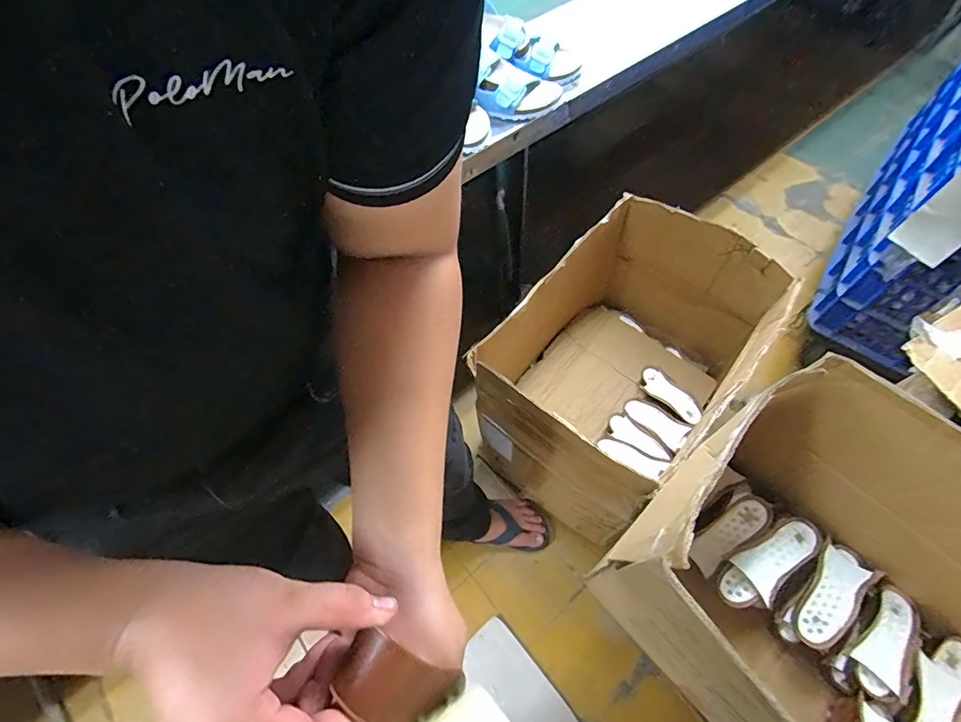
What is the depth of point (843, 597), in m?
0.729
